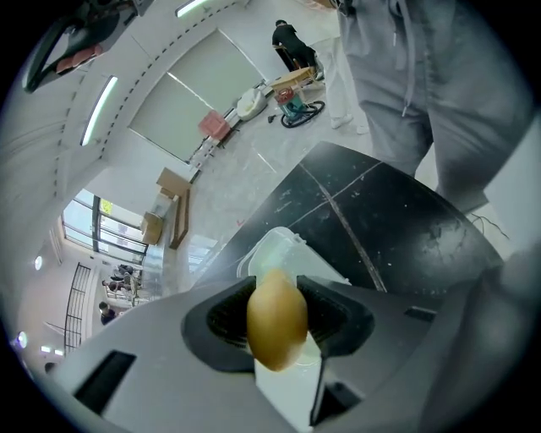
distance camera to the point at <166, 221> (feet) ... 10
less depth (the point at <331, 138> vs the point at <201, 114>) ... point at <331, 138>
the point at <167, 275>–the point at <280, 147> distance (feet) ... 10
